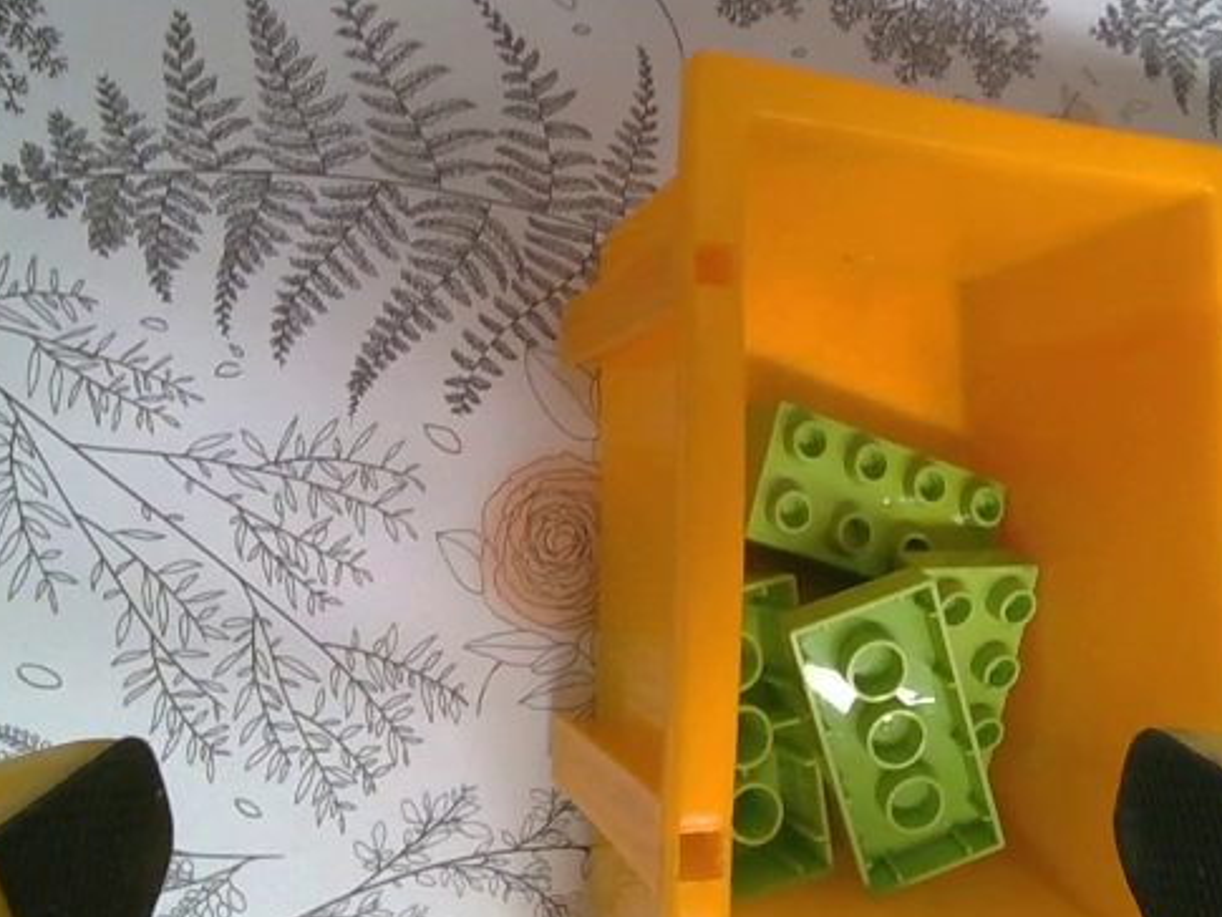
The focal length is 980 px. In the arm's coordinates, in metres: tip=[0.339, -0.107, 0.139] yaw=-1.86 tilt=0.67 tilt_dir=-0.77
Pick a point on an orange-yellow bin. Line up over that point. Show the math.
Orange-yellow bin: at (1051, 306)
Spot straight below the gripper: (436, 660)
Gap right in the image ≈ 0.135 m
Gap up in the image ≈ 0.078 m
Image right, in the arm's axes = (cos(yaw), sin(yaw)) = (cos(-1.86), sin(-1.86)) = (-0.285, -0.958)
Image up, in the arm's axes = (-sin(yaw), cos(yaw)) = (0.958, -0.285)
Move = gap right × image right + gap up × image up = 0.135 × (-0.285, -0.958) + 0.078 × (0.958, -0.285) = (0.036, -0.152) m
Target = tip + move = (0.339, -0.107) + (0.036, -0.152) = (0.375, -0.259) m
Distance to move = √(0.036² + (-0.152)²) = 0.156 m
Lined up already (within 0.02 m)? 0.156 ≥ 0.02, so no
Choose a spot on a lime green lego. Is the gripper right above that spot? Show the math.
Lime green lego: at (905, 772)
Spot straight below the gripper: (436, 660)
Gap right in the image ≈ 0.092 m
Gap up in the image ≈ -0.024 m
Image right, in the arm's axes = (cos(yaw), sin(yaw)) = (cos(-1.86), sin(-1.86)) = (-0.285, -0.958)
Image up, in the arm's axes = (-sin(yaw), cos(yaw)) = (0.958, -0.285)
Move = gap right × image right + gap up × image up = 0.092 × (-0.285, -0.958) + (-0.024) × (0.958, -0.285) = (-0.049, -0.081) m
Target = tip + move = (0.339, -0.107) + (-0.049, -0.081) = (0.290, -0.188) m
Distance to move = √((-0.049)² + (-0.081)²) = 0.095 m
Lined up (within 0.02 m)? 0.095 ≥ 0.02, so no
